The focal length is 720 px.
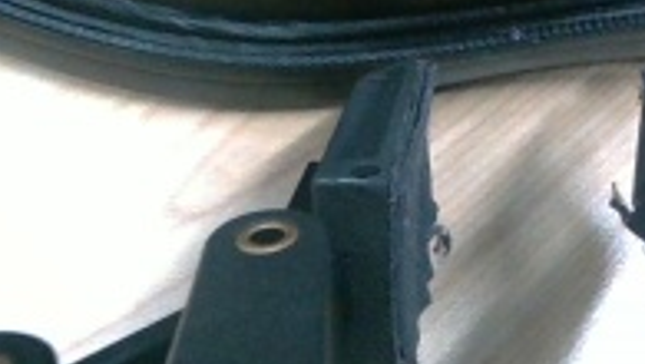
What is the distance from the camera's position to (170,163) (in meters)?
0.120

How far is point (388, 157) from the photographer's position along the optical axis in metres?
0.074

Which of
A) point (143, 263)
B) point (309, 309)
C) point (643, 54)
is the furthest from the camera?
point (143, 263)

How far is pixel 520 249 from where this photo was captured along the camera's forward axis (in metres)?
0.113

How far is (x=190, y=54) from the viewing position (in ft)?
0.358

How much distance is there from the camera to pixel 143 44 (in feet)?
0.359

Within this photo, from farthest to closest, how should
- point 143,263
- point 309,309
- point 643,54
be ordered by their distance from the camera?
point 143,263
point 643,54
point 309,309

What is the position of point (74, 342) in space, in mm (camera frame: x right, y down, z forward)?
(-33, 22, 111)

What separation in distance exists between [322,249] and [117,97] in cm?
6.5

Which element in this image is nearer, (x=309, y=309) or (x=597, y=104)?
(x=309, y=309)

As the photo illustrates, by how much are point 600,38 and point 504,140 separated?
0.029 meters

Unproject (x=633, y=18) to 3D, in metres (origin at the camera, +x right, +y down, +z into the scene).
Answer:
(0.042, -0.022, 0.091)

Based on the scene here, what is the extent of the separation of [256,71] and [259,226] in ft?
0.133

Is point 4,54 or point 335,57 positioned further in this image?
point 4,54

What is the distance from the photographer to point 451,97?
0.401ft

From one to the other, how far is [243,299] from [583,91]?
81 mm

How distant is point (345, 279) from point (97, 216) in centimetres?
5.5

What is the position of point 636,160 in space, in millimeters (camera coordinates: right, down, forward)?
(42, -3, 92)

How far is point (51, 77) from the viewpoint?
125mm

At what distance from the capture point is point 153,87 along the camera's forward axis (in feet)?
0.393

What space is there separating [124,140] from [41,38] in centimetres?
1.9

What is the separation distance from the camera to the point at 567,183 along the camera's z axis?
0.382 feet

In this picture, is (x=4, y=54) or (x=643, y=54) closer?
(x=643, y=54)
